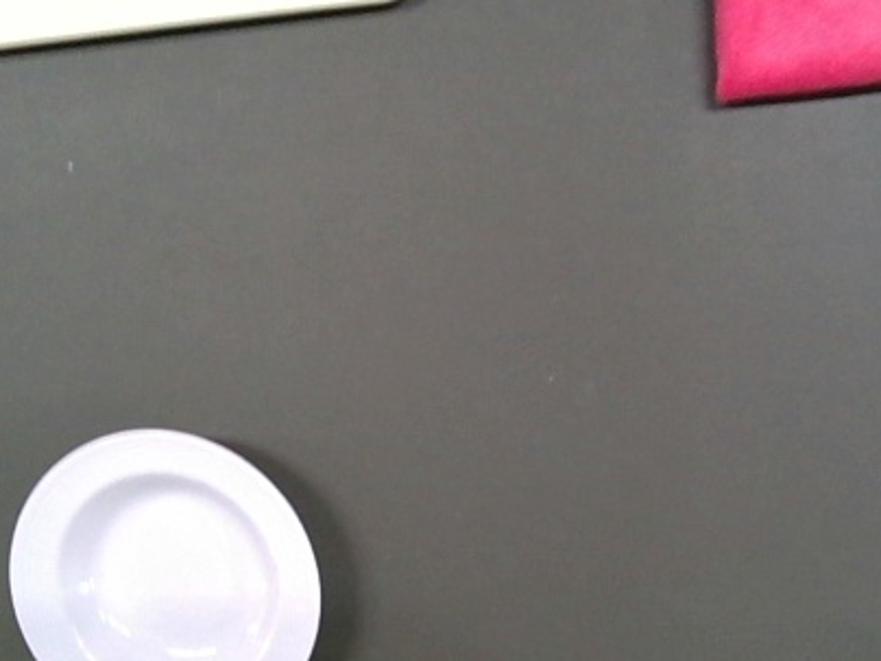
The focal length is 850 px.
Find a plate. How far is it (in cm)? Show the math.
Position in the image: (162, 561)
Edges: (9, 582), (319, 582)
Size in pixels = 319 − 9 = 310 px
True size ≈ 22.3 cm
Depth = focal length × true size / size in pixels = 850 × 22.3 / 310 = 61.1 cm
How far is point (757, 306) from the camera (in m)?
0.549
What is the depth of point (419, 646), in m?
0.605
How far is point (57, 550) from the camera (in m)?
0.584
